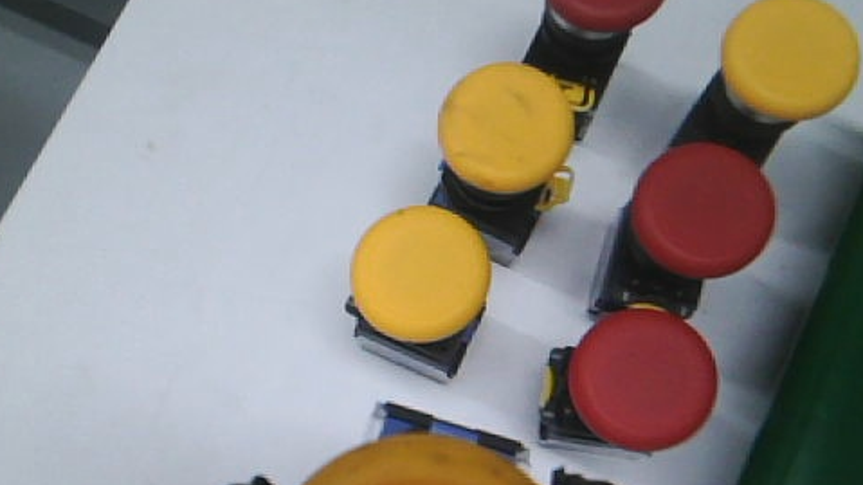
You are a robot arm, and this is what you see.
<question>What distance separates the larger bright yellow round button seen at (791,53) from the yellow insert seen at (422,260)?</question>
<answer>4.7 inches</answer>
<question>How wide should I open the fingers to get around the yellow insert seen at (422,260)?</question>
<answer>1.5 inches</answer>
